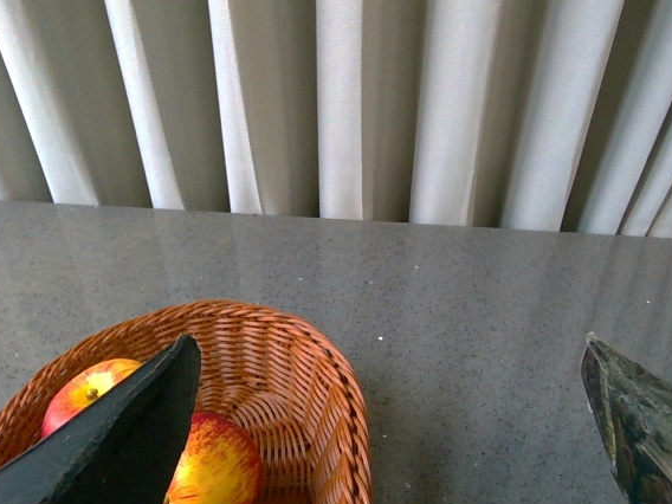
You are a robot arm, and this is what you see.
<question>Nearer to camera: the spot at [79, 379], or the spot at [622, 169]? Answer in a sentence.</question>
<answer>The spot at [79, 379] is nearer.</answer>
<question>How far back from the lens is the spot at [444, 491]? Tell me briefly.</question>
<answer>Estimated at 333 millimeters.</answer>
<question>So how far away from us is the spot at [386, 136] in this picture? Tell me briefly.</question>
<answer>633 millimeters.</answer>
<question>Which object lies further away from the lens, the spot at [361, 258] or the spot at [244, 422]? Answer in a sentence.</question>
<answer>I'd go with the spot at [361, 258].</answer>
